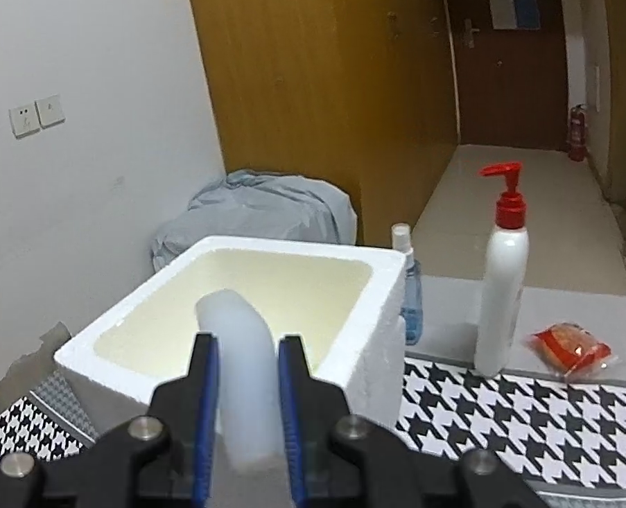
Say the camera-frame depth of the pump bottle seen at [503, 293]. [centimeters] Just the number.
33.8
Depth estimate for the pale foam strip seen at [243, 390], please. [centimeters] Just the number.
11.5
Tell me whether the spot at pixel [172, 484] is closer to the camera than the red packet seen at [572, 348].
Yes.
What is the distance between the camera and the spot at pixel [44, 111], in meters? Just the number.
0.982
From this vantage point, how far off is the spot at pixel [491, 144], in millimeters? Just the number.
3580
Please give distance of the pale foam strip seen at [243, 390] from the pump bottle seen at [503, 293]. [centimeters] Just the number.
28.9
